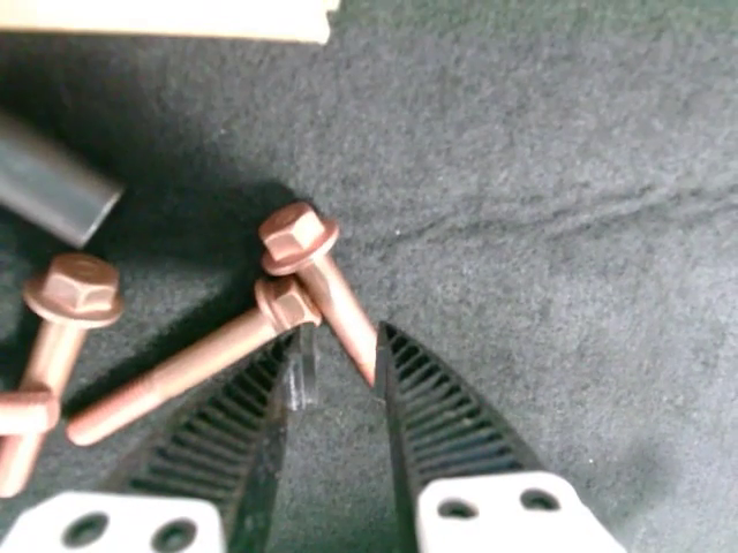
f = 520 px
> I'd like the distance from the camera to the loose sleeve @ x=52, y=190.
119 millimeters
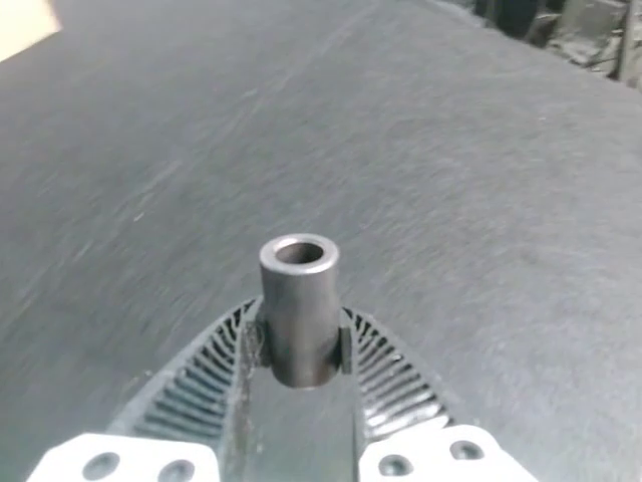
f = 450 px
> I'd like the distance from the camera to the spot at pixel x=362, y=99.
342 millimeters
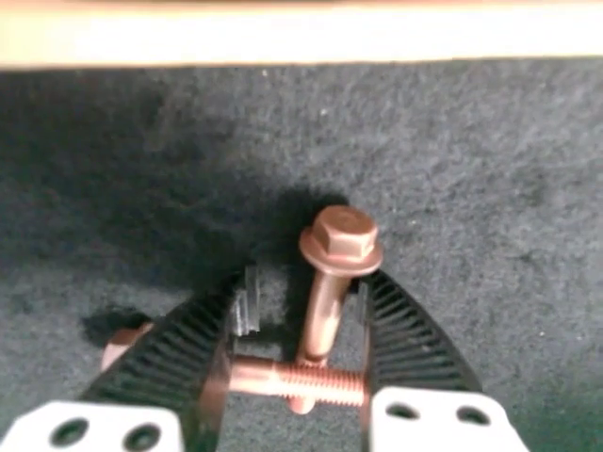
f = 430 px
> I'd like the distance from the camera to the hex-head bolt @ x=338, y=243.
98 millimeters
